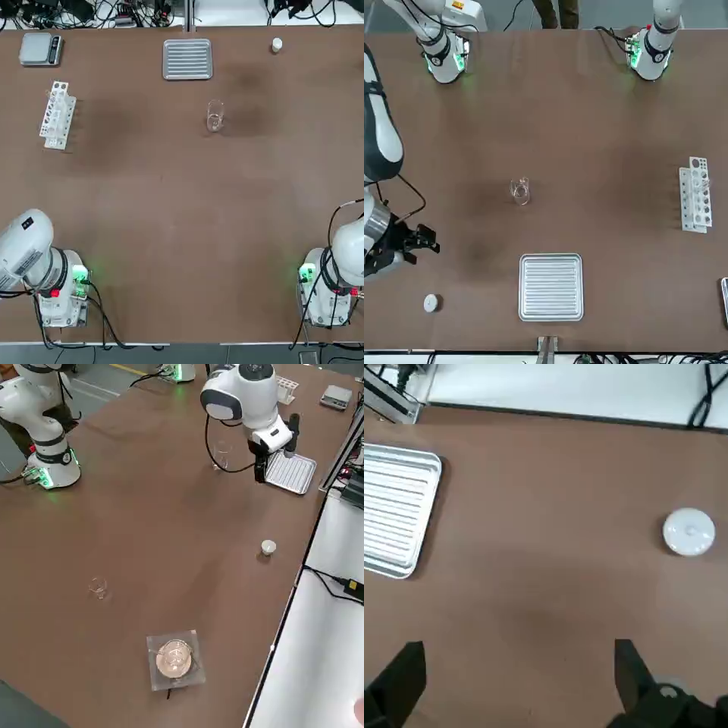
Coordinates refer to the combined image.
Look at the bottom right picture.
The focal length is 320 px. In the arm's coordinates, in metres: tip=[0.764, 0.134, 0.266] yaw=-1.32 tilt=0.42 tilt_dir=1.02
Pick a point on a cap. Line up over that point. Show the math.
Cap: pixel (689, 532)
Where the gripper would land: (596, 608)
Error right in the picture ≈ 0.107 m
Error up in the picture ≈ 0.082 m
Picture right, in the arm's axes = (cos(yaw), sin(yaw)) = (cos(-1.32), sin(-1.32)) = (0.248, -0.969)
Picture up, in the arm's axes = (-sin(yaw), cos(yaw)) = (0.969, 0.248)
Move = error right × picture right + error up × picture up = 0.107 × (0.248, -0.969) + 0.082 × (0.969, 0.248) = (0.106, -0.083) m
Goal = tip + move = (0.764, 0.134) + (0.106, -0.083) = (0.870, 0.051) m
Distance to move = √(0.106² + (-0.083)²) = 0.135 m
Lined up before the move (within 0.02 m)? 0.135 ≥ 0.02, so no
